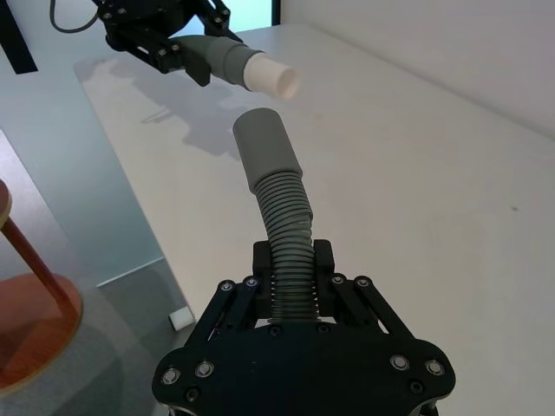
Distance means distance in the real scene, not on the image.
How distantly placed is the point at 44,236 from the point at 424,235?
177.3cm

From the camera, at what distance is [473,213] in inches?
12.33

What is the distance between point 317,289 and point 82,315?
1.429 metres

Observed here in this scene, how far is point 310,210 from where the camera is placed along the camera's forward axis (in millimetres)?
167

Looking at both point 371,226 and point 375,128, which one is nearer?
point 371,226

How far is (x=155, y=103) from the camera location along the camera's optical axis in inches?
19.36

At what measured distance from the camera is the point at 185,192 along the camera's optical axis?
1.146 ft

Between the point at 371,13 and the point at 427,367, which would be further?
the point at 371,13

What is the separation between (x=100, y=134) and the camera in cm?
92.3

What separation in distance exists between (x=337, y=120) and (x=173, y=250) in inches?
11.01

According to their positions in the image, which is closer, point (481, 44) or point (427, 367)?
point (427, 367)

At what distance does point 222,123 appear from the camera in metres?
0.449

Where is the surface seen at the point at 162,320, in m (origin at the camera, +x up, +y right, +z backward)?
(-0.418, -0.428, -1.248)

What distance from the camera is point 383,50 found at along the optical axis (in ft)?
2.003

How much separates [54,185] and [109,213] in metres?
0.200

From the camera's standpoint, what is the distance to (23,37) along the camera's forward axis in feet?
2.277

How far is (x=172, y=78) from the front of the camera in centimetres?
55.0

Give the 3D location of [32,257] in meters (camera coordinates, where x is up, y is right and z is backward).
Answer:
(-0.174, -0.841, -1.151)

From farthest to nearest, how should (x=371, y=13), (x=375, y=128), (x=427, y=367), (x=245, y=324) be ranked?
(x=371, y=13)
(x=375, y=128)
(x=245, y=324)
(x=427, y=367)

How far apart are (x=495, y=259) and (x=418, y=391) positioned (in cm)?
22.0

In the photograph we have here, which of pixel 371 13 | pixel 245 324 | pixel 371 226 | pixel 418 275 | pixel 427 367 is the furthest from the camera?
pixel 371 13

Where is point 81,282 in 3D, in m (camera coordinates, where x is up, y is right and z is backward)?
(-0.311, -0.813, -1.396)

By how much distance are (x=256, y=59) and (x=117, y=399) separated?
1.218m
